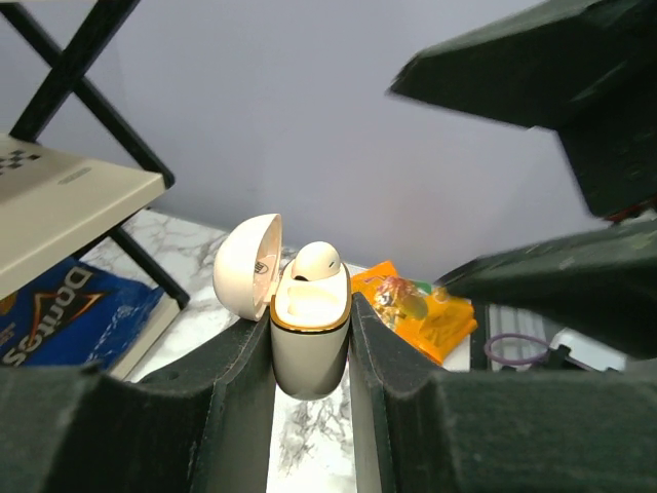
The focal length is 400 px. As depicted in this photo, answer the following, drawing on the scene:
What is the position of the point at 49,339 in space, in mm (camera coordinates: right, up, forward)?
(-334, -104, 472)

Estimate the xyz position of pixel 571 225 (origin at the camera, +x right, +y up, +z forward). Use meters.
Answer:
(0.396, 0.043, 0.658)

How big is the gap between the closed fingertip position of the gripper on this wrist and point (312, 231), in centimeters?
65.8

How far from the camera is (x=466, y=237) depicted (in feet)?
2.364

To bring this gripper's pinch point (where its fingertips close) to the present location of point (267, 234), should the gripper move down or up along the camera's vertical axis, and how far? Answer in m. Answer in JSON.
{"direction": "up", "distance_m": 0.024}

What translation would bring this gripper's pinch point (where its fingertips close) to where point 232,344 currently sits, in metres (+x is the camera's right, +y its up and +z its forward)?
(-0.017, -0.003, -0.054)

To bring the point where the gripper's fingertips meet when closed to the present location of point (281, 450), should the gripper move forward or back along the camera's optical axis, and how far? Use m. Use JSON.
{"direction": "forward", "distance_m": 0.310}

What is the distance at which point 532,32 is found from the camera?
0.356 ft

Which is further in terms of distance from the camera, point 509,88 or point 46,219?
point 46,219

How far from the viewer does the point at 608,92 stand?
13.6 cm

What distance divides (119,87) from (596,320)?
84.8cm

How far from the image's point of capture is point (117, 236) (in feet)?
1.888

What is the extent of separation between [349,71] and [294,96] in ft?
0.337

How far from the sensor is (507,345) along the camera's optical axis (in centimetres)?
63.3

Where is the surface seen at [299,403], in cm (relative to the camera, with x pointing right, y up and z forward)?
(-4.1, -19.3, 51.1)

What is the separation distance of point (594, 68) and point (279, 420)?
1.552ft

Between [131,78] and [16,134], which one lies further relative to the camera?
[131,78]

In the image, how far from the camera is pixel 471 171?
0.655m

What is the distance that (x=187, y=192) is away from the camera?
83.5 cm

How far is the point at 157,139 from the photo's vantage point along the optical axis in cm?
78.4

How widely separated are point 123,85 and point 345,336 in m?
0.810

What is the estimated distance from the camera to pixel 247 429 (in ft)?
0.283

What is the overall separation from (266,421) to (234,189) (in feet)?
2.394

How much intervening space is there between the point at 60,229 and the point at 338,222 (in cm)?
48.8

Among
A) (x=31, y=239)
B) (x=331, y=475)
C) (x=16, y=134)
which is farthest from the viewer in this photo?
(x=16, y=134)

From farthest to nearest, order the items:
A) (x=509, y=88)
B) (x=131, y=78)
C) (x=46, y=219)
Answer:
1. (x=131, y=78)
2. (x=46, y=219)
3. (x=509, y=88)
